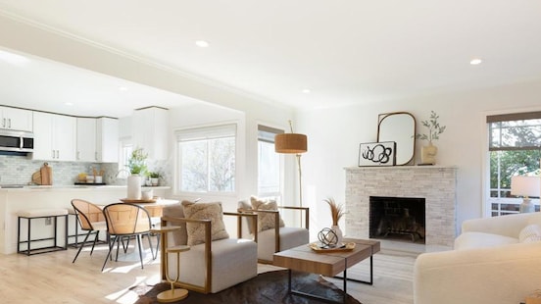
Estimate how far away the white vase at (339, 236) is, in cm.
334.2
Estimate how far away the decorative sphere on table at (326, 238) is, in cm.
333.0
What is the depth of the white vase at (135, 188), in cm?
481.2
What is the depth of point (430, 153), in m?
5.250
